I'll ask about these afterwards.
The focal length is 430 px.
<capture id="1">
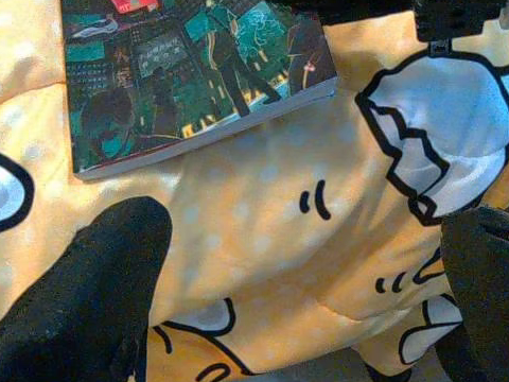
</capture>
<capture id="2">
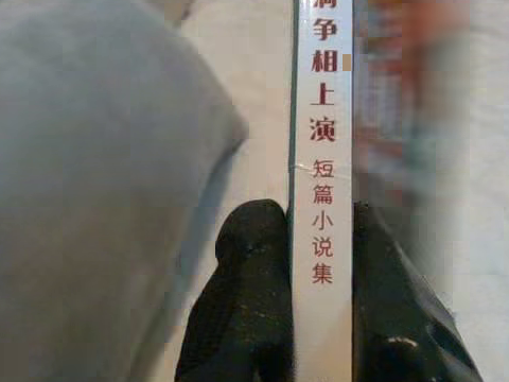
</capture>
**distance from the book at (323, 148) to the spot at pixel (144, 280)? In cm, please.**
21.7

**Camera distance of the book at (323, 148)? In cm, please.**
7.5

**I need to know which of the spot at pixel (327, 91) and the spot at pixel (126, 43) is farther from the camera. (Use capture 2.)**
spot at pixel (126, 43)

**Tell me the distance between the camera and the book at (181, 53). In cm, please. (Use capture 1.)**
23.0

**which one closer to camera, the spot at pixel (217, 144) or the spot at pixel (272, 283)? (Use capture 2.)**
spot at pixel (272, 283)

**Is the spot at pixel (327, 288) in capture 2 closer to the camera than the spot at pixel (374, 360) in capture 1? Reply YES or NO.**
YES

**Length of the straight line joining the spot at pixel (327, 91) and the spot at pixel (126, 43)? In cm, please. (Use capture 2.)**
26.6

